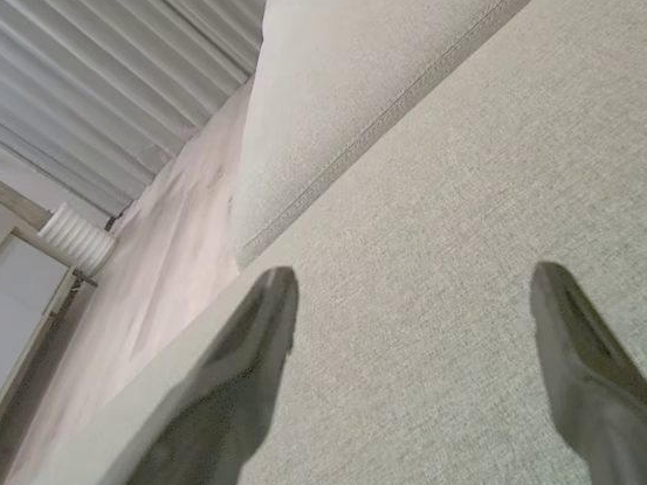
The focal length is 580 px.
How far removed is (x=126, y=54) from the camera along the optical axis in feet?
12.096

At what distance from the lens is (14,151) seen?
3972mm

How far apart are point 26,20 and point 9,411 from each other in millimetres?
2218

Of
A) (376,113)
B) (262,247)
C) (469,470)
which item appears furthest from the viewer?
(262,247)

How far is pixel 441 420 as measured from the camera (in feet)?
0.652

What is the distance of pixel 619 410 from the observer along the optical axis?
0.069m

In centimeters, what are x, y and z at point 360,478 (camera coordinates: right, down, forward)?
(1.4, 8.7, 21.2)

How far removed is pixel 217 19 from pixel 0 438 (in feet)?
8.171

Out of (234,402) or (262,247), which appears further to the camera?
(262,247)

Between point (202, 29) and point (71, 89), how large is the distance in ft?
2.958

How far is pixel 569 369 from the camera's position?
79 millimetres

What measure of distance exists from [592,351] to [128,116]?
4.095 m

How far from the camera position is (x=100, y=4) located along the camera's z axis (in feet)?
11.618

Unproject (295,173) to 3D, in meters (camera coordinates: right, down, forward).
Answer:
(-0.029, -0.075, 0.634)

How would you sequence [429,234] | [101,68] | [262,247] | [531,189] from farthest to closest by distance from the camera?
1. [101,68]
2. [262,247]
3. [429,234]
4. [531,189]

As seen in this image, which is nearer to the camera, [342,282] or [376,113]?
[342,282]

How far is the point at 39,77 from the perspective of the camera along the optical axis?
374.3 cm

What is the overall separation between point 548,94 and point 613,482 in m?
0.238

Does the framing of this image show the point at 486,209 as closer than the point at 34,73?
Yes

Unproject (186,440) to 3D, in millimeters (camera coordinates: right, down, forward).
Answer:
(-17, 25, 75)

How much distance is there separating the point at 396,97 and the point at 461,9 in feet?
0.348

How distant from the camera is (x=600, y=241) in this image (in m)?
0.189

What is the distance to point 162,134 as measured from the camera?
3950mm
